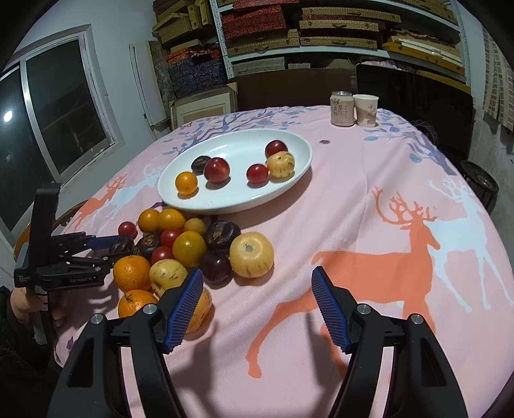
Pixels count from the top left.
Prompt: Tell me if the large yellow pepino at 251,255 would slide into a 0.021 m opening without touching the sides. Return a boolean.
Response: False

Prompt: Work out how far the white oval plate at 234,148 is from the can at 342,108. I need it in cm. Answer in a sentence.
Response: Measured point to point, the white oval plate at 234,148 and the can at 342,108 are 29.4 cm apart.

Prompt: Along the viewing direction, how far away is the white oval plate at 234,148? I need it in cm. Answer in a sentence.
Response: The z-distance from the camera to the white oval plate at 234,148 is 39.3 cm.

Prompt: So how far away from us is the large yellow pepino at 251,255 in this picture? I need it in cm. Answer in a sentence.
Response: The distance from the camera to the large yellow pepino at 251,255 is 16.8 cm.

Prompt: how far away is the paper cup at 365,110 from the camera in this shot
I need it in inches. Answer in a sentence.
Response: The paper cup at 365,110 is at a depth of 15.7 in.

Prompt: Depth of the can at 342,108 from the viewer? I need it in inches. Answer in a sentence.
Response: From the lens, the can at 342,108 is about 16.2 in away.

